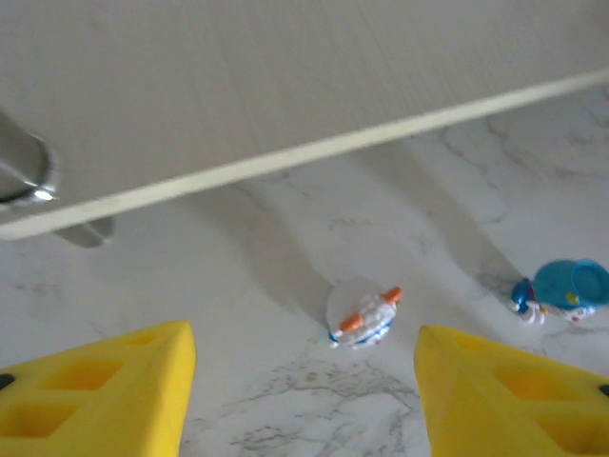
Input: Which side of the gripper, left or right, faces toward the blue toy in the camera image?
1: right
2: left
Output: 1
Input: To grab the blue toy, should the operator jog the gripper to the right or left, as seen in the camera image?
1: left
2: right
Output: 2
